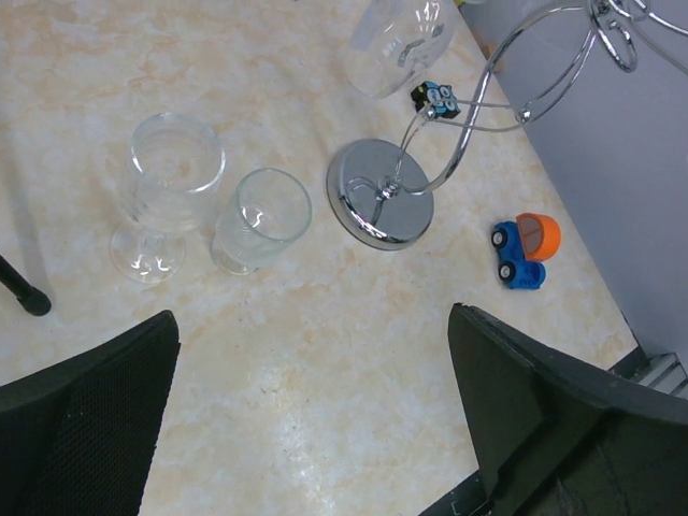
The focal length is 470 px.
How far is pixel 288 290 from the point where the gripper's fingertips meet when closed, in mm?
343

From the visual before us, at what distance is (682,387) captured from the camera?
0.749m

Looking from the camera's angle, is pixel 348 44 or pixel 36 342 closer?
pixel 36 342

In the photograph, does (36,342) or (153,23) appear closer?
(36,342)

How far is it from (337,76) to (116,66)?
27.9cm

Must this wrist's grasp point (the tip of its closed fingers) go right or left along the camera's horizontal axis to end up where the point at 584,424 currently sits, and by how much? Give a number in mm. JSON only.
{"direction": "right", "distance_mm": 47}

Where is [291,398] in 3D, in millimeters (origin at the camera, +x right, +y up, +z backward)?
(-51, -137, -452)

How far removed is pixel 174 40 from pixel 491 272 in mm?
495

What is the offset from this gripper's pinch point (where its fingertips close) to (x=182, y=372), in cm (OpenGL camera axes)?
(-13.8, -8.4, -26.2)

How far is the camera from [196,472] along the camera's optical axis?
0.390 metres

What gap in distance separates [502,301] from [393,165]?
0.765 ft

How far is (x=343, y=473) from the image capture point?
1.479 feet

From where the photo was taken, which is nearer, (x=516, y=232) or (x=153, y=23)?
(x=153, y=23)

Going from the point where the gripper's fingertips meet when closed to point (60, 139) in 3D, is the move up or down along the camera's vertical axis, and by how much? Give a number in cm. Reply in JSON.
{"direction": "up", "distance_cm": 13.3}

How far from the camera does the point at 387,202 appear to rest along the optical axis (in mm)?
567

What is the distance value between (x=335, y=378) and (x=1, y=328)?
0.991 ft

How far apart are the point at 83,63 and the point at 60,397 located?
1.636 ft

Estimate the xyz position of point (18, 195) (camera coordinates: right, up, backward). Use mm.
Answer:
(-289, 56, -395)

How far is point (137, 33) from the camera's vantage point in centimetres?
50.6

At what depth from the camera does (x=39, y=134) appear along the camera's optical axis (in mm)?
420

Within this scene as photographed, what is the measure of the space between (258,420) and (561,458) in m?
0.383

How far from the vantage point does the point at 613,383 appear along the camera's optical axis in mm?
89

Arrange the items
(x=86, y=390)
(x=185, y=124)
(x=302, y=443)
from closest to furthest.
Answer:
1. (x=86, y=390)
2. (x=185, y=124)
3. (x=302, y=443)

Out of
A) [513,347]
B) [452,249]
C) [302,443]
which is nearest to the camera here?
[513,347]

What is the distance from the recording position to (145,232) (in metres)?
0.437

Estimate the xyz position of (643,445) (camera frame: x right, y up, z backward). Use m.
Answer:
(0.040, -0.025, -0.064)

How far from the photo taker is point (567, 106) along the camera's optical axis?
31.28 inches
